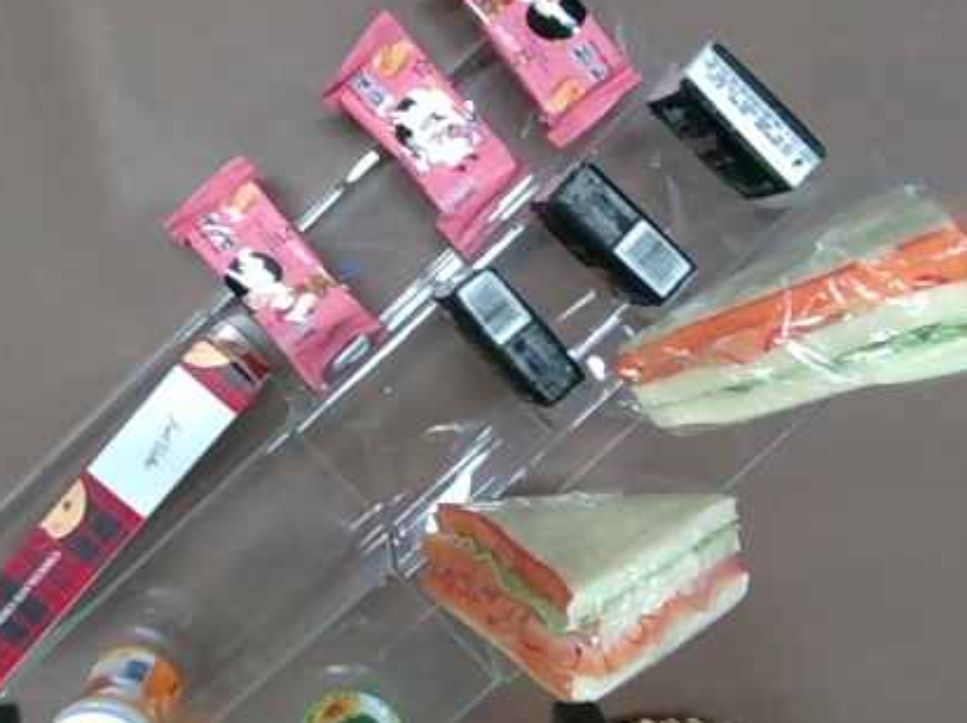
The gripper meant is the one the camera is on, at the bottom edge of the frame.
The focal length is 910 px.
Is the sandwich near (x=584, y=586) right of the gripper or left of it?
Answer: right
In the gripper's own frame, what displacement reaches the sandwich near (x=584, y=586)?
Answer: right: 9.1 cm, down: 3.3 cm, forward: 16.2 cm
